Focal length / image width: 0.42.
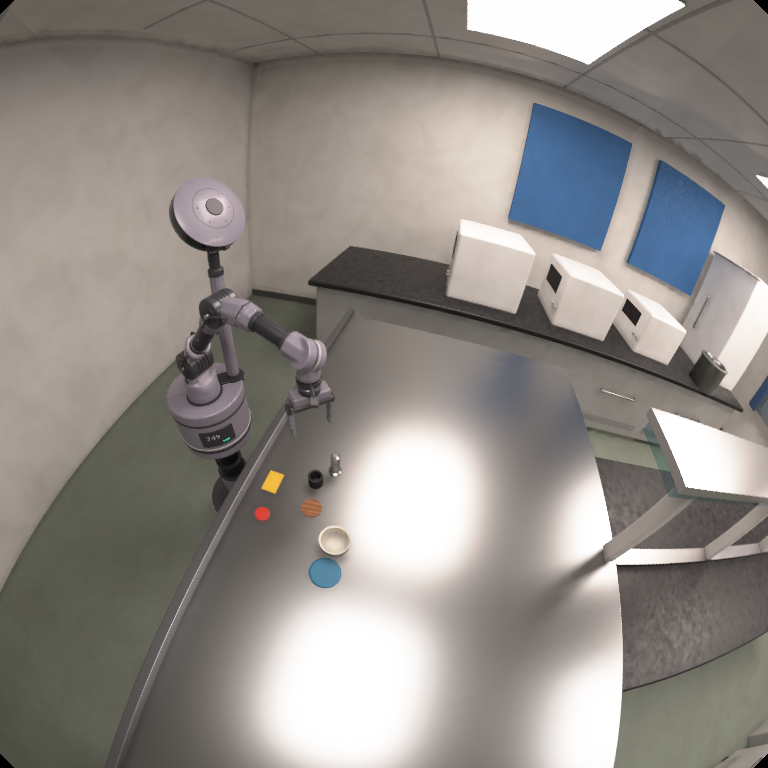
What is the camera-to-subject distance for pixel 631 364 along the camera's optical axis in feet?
7.15

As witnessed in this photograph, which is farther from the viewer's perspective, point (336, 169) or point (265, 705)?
point (336, 169)

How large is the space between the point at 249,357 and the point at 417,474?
245.4 centimetres

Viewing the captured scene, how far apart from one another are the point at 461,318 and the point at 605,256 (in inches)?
82.20

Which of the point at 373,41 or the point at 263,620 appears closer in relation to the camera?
the point at 263,620

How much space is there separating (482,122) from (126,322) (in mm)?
3767

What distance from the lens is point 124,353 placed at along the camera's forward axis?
2.17 metres

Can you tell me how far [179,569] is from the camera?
1.46 m

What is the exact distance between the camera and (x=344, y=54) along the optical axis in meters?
2.02

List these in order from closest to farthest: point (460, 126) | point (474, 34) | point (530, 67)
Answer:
point (474, 34) → point (530, 67) → point (460, 126)

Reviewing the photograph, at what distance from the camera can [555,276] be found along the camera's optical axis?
7.890ft

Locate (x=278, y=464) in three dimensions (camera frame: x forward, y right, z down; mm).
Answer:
(1194, -416, 317)

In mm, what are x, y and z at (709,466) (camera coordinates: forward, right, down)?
(535, 895, 227)

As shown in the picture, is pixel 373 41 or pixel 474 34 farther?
pixel 373 41

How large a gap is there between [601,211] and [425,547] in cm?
346.8

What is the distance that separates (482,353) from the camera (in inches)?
77.95

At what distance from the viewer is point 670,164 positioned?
185.1 centimetres

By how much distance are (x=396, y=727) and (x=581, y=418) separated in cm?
173.2

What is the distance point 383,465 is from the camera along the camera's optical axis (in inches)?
49.57

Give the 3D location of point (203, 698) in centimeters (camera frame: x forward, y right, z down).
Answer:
(49.3, -51.9, 90.4)

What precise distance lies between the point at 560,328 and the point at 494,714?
260.9cm

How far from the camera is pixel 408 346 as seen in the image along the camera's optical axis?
75.95 inches

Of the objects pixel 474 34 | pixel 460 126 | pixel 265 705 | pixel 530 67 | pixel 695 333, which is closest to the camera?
pixel 265 705
